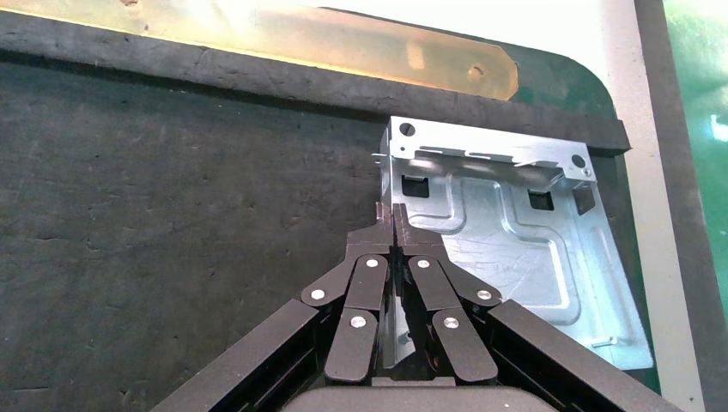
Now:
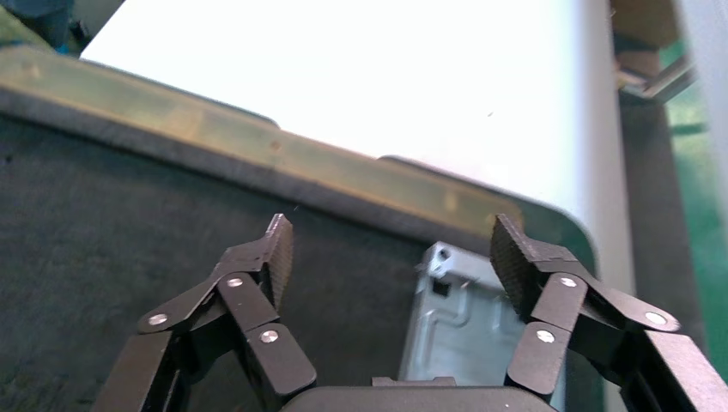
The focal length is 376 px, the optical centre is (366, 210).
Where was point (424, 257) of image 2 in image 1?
[383, 138]
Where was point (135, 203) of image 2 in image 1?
out of view
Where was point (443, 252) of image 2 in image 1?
[408, 126]
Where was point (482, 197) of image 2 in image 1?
[457, 45]
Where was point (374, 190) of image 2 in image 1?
[298, 50]
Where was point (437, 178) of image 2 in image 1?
[390, 26]
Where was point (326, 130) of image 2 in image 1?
out of view
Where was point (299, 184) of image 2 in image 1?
[176, 53]
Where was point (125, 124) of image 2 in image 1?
out of view
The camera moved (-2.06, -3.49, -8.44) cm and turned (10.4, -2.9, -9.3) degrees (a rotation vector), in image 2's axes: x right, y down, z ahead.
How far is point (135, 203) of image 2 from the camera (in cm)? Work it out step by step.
In image 1: out of view, so can't triangulate
Depth ≈ 25.0 cm
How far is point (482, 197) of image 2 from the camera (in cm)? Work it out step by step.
In image 1: (457, 45)
Lens distortion: small
Without the rotation = (457, 45) rotated by (-10.4, 2.9, 9.3) degrees = (491, 136)
Disparity in y = 136 - 197 = -61 px
Pixels from centre = 136 - 210 = -74 px
Depth = (focal length * move down - pixels from centre * move ahead) / disparity = (376 * (-3.49) - (-74) * (-8.44)) / (-61) = (-1312.24 - 624.56) / (-61) = -1936.8 / (-61) = 31.8 cm
